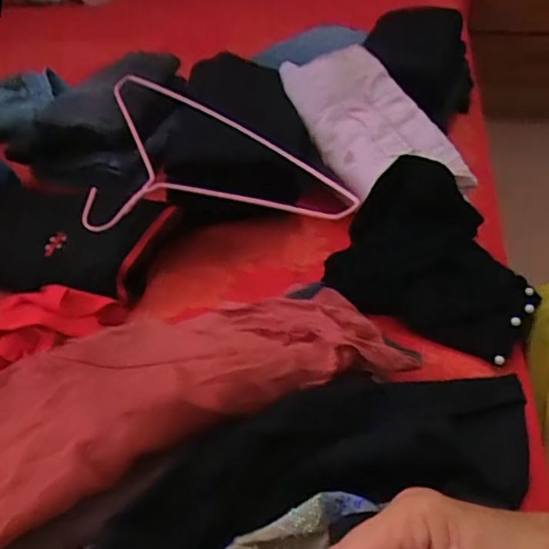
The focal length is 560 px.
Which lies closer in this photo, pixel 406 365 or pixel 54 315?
pixel 406 365

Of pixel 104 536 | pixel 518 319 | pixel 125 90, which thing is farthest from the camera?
pixel 125 90

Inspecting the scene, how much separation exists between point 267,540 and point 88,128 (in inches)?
21.70

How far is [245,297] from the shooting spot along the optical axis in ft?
2.06

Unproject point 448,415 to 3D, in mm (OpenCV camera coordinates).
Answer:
(129, 105, 416)

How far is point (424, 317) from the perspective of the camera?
1.786 ft

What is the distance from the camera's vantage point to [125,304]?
588 mm

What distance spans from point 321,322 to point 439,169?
0.27 m

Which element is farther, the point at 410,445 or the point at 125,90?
the point at 125,90

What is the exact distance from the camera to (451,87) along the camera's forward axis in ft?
3.65

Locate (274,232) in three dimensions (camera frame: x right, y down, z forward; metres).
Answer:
(0.000, -0.052, 0.702)

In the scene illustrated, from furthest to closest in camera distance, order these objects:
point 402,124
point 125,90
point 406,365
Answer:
point 125,90
point 402,124
point 406,365

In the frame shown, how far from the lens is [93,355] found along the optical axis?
1.450ft

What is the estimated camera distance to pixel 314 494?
40.0 centimetres

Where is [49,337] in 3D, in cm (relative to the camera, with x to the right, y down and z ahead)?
(-21.0, 5.9, 52.5)

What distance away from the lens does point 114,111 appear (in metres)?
0.75

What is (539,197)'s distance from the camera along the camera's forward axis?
1473mm

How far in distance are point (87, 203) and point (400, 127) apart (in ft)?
1.31

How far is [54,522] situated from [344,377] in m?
0.23

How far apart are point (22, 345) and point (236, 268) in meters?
0.25

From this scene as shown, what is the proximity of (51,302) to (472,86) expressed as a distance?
90.6cm

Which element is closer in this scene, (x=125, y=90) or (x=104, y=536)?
(x=104, y=536)

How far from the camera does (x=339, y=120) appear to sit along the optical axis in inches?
28.64
